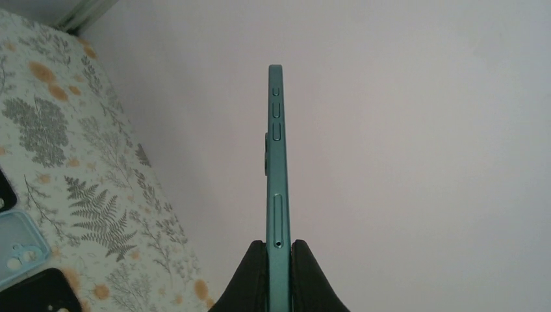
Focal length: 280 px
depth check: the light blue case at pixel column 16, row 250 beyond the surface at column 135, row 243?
No.

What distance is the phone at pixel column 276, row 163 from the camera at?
The depth is 106 mm.

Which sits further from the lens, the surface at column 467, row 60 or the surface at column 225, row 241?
The surface at column 225, row 241 is further.

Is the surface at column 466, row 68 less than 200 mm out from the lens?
No.

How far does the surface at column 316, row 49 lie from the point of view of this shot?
It's roughly 501 mm from the lens.

